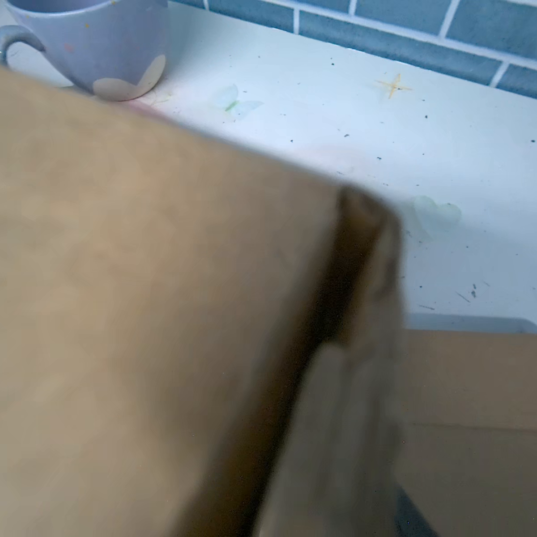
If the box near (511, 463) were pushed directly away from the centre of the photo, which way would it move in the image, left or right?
right
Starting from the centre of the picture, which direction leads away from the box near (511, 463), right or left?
left
